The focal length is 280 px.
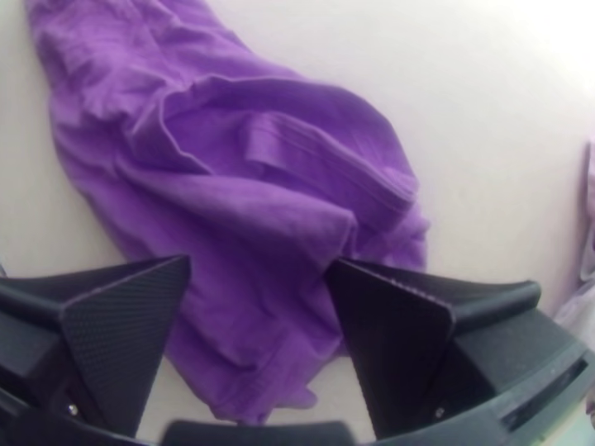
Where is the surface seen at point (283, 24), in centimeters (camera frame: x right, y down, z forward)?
(-0.5, -12.2, 14.4)

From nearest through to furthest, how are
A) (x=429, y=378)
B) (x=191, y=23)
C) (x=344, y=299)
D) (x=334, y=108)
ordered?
(x=429, y=378)
(x=344, y=299)
(x=334, y=108)
(x=191, y=23)

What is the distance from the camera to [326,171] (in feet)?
0.344

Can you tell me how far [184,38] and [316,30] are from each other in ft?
0.262

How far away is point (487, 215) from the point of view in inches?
5.77

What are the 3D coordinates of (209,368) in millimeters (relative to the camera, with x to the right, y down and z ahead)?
(-40, 73, 121)

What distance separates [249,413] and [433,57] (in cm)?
21.9

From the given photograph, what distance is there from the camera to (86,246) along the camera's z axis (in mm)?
183

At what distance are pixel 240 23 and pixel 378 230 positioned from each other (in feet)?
0.498

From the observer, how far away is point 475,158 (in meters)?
0.143

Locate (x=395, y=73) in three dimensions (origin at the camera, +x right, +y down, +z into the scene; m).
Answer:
(0.060, -0.084, 0.142)

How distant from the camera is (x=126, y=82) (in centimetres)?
10.5

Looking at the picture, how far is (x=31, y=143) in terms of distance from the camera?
7.12 inches

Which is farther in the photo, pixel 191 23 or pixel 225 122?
pixel 191 23

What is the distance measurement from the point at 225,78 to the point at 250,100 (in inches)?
0.55

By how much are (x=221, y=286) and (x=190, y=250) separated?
0.020 meters

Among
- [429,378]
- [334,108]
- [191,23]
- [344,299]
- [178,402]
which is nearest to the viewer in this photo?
[429,378]

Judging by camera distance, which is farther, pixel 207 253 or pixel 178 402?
pixel 178 402

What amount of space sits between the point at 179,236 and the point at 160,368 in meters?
0.149

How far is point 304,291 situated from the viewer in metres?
0.114

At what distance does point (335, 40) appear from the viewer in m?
0.143

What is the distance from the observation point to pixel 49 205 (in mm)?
185

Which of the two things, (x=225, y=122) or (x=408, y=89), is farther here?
(x=408, y=89)
